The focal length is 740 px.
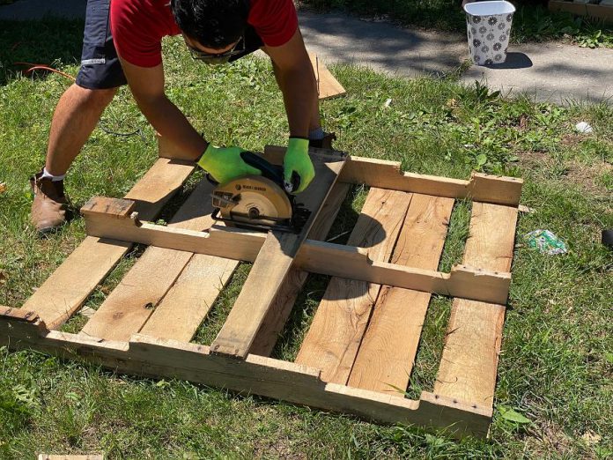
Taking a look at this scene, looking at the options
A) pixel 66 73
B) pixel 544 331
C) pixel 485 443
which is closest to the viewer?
pixel 485 443

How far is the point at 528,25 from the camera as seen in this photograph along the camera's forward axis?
6.10 meters

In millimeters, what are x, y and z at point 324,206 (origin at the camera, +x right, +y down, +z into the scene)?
(96, -124, 3936)

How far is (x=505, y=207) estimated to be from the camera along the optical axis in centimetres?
389

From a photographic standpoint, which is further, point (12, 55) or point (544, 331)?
point (12, 55)

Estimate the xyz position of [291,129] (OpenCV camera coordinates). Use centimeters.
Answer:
(-7, -48, 352)

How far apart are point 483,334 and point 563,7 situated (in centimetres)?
413

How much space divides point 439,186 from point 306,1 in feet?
11.7

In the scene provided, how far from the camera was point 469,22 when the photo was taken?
549 cm

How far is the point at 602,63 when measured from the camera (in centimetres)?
564

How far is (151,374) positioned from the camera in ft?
9.70

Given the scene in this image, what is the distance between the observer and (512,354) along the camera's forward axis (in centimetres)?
300

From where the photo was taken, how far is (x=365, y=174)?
4.11 metres

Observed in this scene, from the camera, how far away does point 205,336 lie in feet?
10.4

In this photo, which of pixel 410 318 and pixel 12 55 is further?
pixel 12 55

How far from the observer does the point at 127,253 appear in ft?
12.0

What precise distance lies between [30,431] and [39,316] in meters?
0.50

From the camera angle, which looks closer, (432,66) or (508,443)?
(508,443)

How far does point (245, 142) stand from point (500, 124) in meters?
1.65

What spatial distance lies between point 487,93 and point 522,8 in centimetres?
169

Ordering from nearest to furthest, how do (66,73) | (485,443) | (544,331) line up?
(485,443) → (544,331) → (66,73)

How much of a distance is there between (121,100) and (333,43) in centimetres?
194

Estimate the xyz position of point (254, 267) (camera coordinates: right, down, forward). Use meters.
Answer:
(-0.22, 0.16, 3.17)
